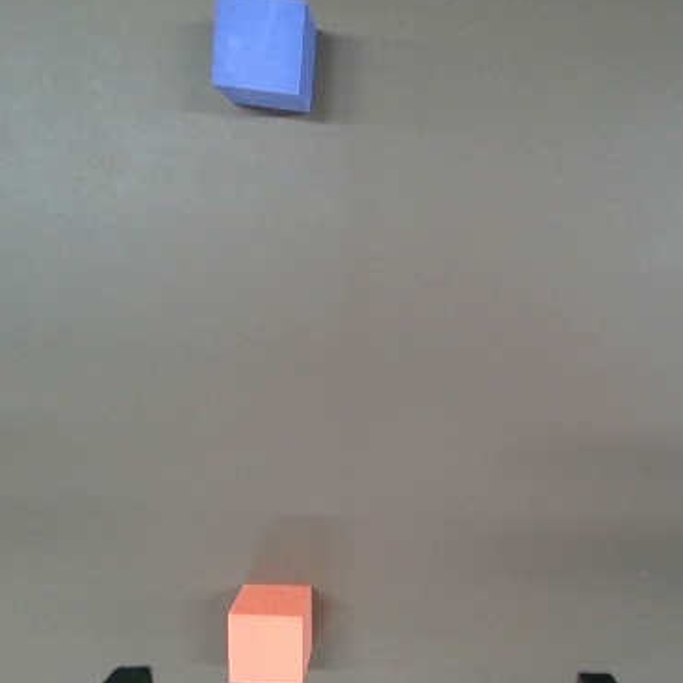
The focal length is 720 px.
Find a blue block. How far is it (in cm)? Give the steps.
Position in the image: (262, 45)
Edges: (213, 47), (313, 54)
Size in pixels = √((313 − 213)² + (54 − 47)²) = 100 px
True size ≈ 6.7 cm
Distance = focal length × true size / size in pixels = 720 × 6.7 / 100 = 48.2 cm
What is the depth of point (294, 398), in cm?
59.5
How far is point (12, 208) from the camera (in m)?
0.556
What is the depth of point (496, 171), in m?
0.559
